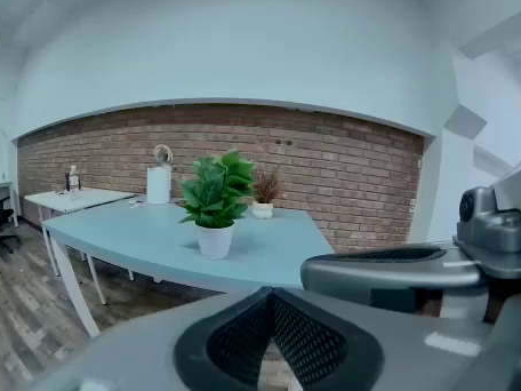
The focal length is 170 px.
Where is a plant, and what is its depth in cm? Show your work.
Position in the image: (224, 181)
Opposite edges: (215, 157), (215, 228)
Span in the image = 228 - 157 = 71 px
Actual span ≈ 17.4 cm
Distance from the camera = focal length * actual span / span in the image = 170 * 17.4 / 71 = 41.7 cm
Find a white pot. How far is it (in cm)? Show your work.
Position in the image: (214, 241)
Opposite edges: (199, 242), (230, 241)
Span in the image = sqrt((230 - 199)^2 + (242 - 241)^2) = 31 px
Actual span ≈ 7.8 cm
Distance from the camera = focal length * actual span / span in the image = 170 * 7.8 / 31 = 42.8 cm
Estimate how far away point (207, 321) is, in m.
0.066
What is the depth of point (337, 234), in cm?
115.3
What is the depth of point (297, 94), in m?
0.871
